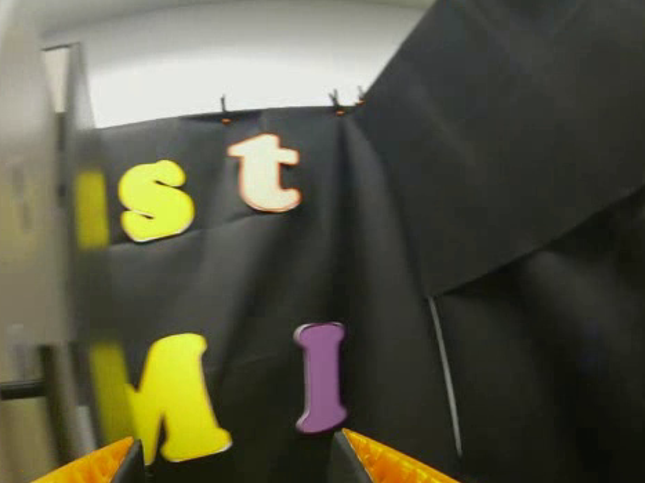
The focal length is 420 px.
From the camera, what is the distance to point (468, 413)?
0.88 metres

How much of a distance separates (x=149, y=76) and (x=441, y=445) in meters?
1.37

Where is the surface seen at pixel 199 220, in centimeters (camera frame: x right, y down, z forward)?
(-26.9, -5.7, 90.2)

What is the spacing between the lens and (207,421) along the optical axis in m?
0.75

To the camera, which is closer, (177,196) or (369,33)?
(177,196)

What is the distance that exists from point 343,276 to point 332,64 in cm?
78.2

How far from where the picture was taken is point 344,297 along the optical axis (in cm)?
97.4

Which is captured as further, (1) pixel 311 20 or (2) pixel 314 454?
(1) pixel 311 20

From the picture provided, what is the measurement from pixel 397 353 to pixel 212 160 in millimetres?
679

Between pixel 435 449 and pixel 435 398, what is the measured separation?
155 millimetres

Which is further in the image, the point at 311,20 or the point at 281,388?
the point at 311,20

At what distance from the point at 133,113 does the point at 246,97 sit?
309 millimetres

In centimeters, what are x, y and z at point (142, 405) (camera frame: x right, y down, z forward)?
(-34.7, 36.7, 71.5)

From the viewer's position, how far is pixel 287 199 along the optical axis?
0.99m

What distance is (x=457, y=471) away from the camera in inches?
35.84

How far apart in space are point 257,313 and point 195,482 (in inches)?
17.17

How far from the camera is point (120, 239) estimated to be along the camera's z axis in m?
0.82

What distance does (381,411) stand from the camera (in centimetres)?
89.9

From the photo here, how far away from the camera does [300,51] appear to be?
122.0 centimetres

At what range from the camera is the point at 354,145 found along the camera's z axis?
109.7 cm

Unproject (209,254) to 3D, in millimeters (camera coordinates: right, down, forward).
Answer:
(-242, 30, 878)
